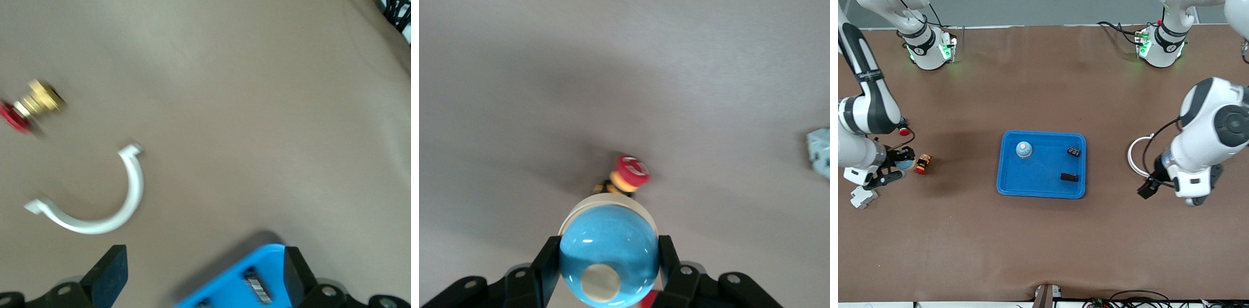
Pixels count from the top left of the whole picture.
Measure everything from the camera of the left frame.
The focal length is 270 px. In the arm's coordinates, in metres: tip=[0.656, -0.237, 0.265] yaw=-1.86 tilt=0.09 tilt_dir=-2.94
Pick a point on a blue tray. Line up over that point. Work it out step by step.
Blue tray: pixel (227, 294)
Spot straight below the gripper: (208, 170)
Offset right in the picture ≈ 0.025 m
Offset up in the picture ≈ -0.227 m
Picture right, in the arm's axes = (cos(yaw), sin(yaw)) = (cos(-1.86), sin(-1.86)) = (-0.285, -0.958)
Picture up, in the arm's axes = (-sin(yaw), cos(yaw)) = (0.958, -0.285)
Move = offset right × picture right + offset up × picture up = 0.025 × (-0.285, -0.958) + (-0.227) × (0.958, -0.285) = (-0.225, 0.041) m
New position = tip + move = (0.656, -0.237) + (-0.225, 0.041) = (0.431, -0.196) m
Length of the move = √((-0.225)² + 0.041²) = 0.229 m
Lined up before moving (within 0.02 m)? 0.229 ≥ 0.02, so no
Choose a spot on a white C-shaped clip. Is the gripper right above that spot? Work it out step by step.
White C-shaped clip: pixel (102, 226)
Spot straight below the gripper: (208, 170)
Offset right in the picture ≈ -0.170 m
Offset up in the picture ≈ -0.082 m
Picture right, in the arm's axes = (cos(yaw), sin(yaw)) = (cos(-1.86), sin(-1.86)) = (-0.285, -0.958)
Picture up, in the arm's axes = (-sin(yaw), cos(yaw)) = (0.958, -0.285)
Move = offset right × picture right + offset up × picture up = -0.170 × (-0.285, -0.958) + (-0.082) × (0.958, -0.285) = (-0.030, 0.186) m
New position = tip + move = (0.656, -0.237) + (-0.030, 0.186) = (0.626, -0.051) m
Length of the move = √((-0.030)² + 0.186²) = 0.188 m
Lined up (within 0.02 m)? 0.188 ≥ 0.02, so no
